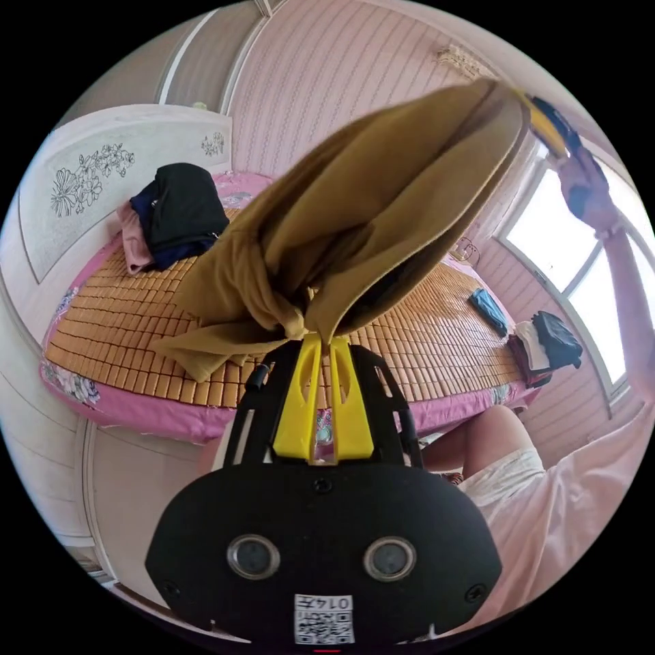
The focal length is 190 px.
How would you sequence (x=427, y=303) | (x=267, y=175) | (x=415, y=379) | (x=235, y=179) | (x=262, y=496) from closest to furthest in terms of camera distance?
1. (x=262, y=496)
2. (x=415, y=379)
3. (x=427, y=303)
4. (x=235, y=179)
5. (x=267, y=175)

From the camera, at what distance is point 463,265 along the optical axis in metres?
1.609

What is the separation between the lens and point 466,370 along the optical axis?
1.998ft

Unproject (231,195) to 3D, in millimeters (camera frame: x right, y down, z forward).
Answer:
(-680, -945, 1015)

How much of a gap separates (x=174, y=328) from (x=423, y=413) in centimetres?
66.7

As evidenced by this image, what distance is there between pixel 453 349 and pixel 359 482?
0.760 metres

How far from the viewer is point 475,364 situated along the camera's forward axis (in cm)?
65.1

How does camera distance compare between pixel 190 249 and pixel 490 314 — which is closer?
pixel 190 249

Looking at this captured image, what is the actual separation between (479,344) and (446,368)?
0.383 metres

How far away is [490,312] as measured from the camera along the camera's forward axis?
950 millimetres

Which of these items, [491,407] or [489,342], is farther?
[489,342]

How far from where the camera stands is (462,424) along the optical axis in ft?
2.009

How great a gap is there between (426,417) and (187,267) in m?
0.845

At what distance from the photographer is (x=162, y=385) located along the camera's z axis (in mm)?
288

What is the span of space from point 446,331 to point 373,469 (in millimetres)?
811

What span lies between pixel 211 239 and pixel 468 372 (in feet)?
3.354

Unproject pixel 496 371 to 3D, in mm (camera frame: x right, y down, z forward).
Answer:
(764, 175, 682)

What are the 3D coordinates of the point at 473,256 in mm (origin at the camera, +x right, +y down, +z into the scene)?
(2020, -1081, 2148)

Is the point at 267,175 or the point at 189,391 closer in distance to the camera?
the point at 189,391

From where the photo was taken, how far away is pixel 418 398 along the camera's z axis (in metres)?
0.463

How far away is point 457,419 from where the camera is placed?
1.685 ft

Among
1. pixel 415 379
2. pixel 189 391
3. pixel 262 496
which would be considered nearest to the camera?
pixel 262 496

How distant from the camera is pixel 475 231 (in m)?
2.003
